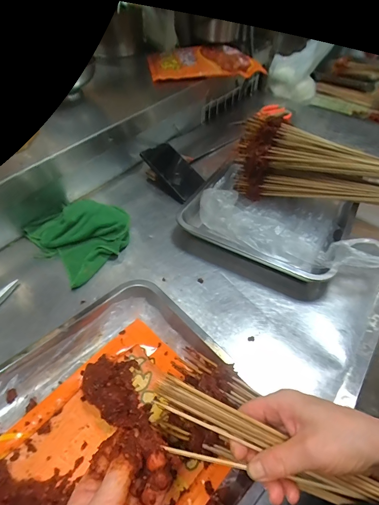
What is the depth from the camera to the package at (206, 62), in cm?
85.4
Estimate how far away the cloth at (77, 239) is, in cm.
55.4
